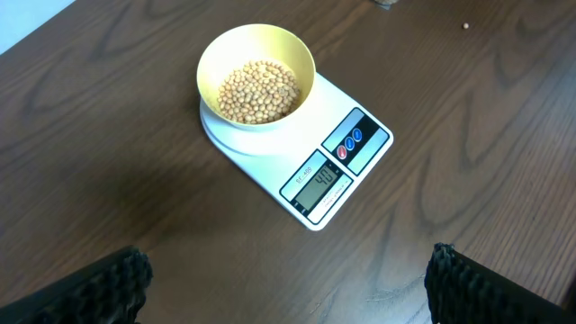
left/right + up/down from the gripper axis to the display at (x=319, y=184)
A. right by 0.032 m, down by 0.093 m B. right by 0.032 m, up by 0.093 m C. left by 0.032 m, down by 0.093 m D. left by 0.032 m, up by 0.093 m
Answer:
A
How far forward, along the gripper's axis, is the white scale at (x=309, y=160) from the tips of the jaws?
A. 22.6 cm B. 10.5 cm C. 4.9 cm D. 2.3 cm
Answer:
A
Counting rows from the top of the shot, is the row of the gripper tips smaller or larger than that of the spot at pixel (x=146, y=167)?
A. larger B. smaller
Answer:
A
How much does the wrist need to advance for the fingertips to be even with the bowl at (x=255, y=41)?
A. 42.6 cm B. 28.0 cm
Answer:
B
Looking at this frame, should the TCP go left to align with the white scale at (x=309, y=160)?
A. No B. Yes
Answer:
A
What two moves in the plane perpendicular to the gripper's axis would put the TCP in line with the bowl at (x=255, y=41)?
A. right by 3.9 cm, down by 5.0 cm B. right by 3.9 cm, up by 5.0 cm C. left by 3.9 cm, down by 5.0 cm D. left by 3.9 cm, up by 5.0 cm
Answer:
D
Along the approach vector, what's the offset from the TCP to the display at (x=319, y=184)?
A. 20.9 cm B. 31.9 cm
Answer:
A
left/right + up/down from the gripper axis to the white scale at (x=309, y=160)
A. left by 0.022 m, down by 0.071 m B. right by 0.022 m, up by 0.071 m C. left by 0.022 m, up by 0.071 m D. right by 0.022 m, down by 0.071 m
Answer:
D
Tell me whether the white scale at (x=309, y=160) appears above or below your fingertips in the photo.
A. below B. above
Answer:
B
